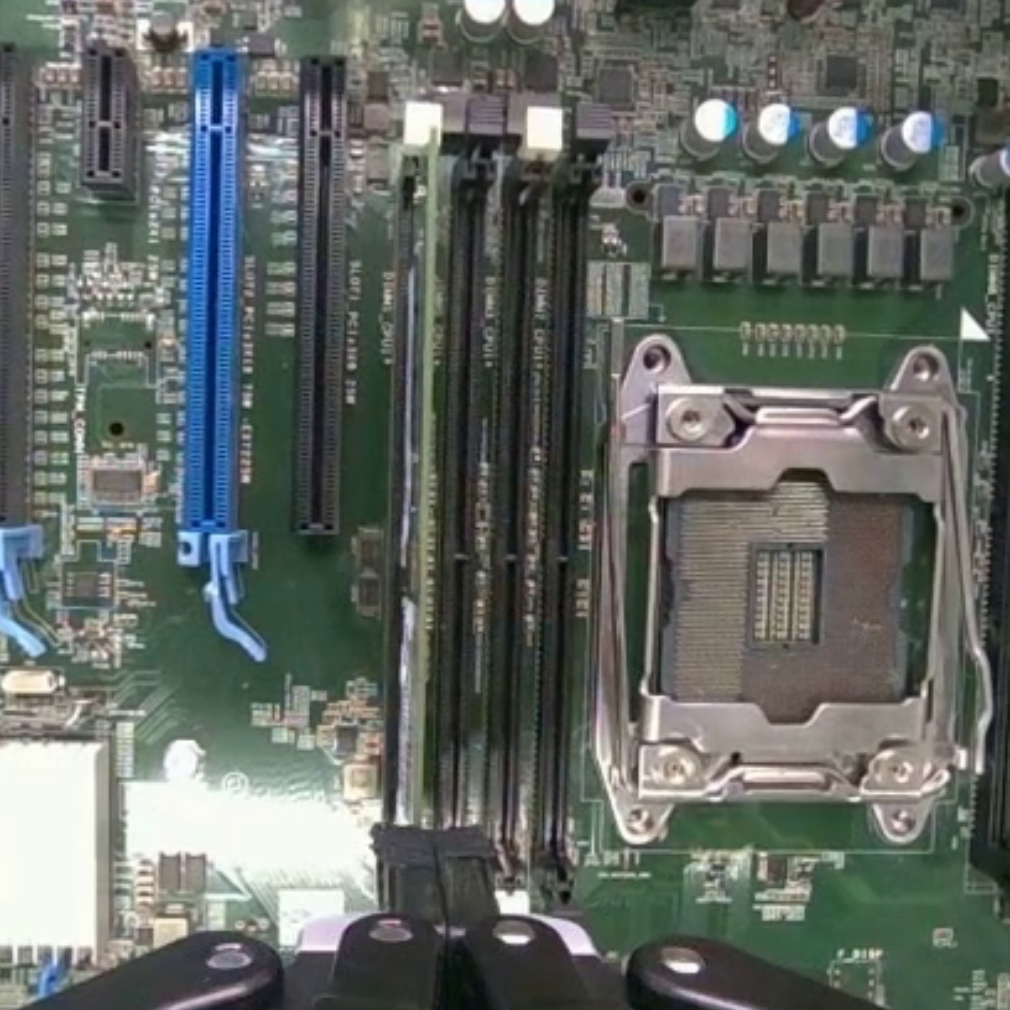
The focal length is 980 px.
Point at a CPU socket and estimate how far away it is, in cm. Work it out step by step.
Pixel: (785, 592)
Endpoints: (792, 389), (792, 800)
Span in pixels = 800 - 389 = 411 px
Actual span ≈ 8.3 cm
Depth = focal length * actual span / span in pixels = 980 * 8.3 / 411 = 19.8 cm
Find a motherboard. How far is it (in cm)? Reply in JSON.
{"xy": [236, 417], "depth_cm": 19.0}
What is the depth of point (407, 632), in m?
0.196
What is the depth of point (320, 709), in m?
0.197
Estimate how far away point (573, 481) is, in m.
0.194
